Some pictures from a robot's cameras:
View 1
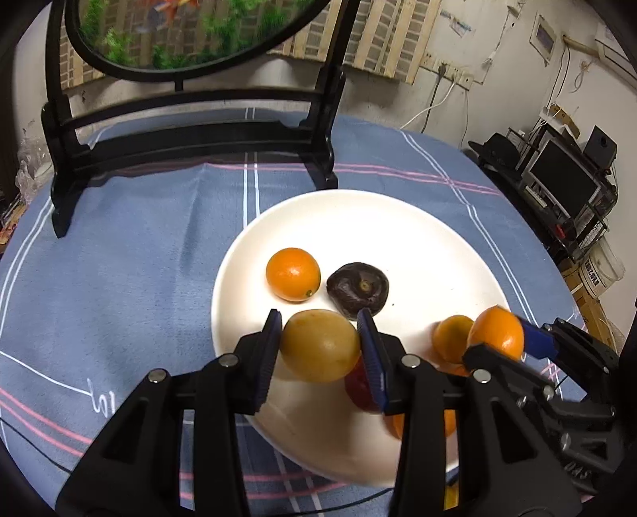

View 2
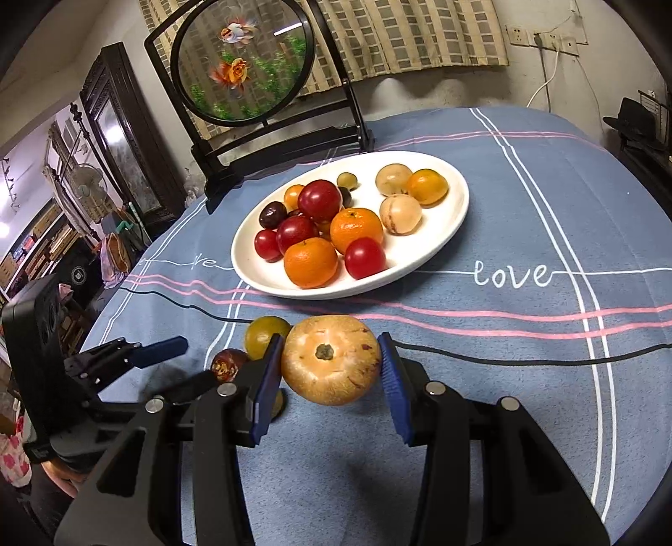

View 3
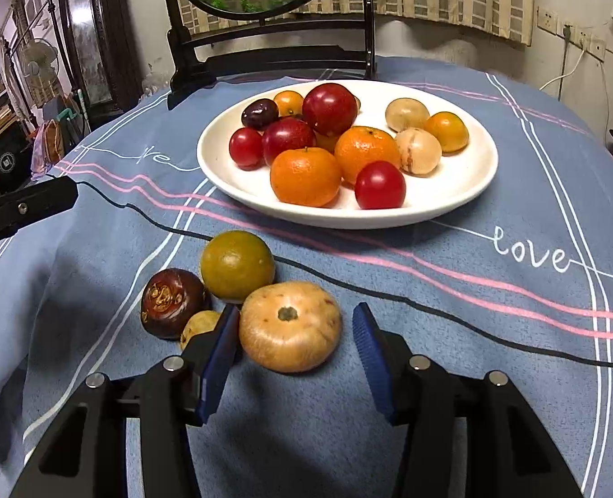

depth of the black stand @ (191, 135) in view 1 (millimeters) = 230
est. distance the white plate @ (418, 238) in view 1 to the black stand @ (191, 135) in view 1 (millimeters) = 276
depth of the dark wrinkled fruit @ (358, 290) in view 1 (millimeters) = 171
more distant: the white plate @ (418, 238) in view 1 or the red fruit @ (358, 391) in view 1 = white plate
